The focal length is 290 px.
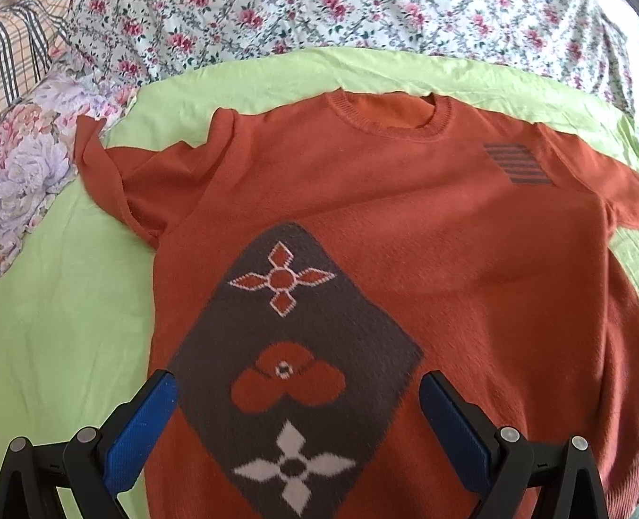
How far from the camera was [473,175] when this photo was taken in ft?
0.94

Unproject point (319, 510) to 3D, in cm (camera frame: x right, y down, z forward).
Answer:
(0.3, 14.3, 12.1)

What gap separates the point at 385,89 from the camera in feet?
1.29

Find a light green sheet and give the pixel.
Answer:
(63, 301)

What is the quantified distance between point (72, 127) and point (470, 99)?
2.322ft

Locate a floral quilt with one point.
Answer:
[351,13]

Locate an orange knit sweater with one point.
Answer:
(398, 234)

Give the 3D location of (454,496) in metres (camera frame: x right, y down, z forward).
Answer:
(0.083, 0.133, 0.113)

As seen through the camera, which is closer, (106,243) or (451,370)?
(451,370)

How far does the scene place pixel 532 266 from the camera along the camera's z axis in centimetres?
21.3

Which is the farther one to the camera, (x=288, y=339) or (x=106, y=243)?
(x=106, y=243)

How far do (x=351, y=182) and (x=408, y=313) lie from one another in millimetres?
146

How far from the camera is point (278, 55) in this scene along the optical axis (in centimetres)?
45.3

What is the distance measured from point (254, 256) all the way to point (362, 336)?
0.10 m

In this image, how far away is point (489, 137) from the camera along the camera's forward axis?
0.34 meters

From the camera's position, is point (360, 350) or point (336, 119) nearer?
point (360, 350)

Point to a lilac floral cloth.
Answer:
(21, 169)

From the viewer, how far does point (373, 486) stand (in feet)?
0.42

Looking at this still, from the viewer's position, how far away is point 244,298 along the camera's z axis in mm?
209

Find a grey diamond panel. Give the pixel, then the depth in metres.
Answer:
(290, 372), 0.176 metres

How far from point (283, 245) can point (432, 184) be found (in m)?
0.17

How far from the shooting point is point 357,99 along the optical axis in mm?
362
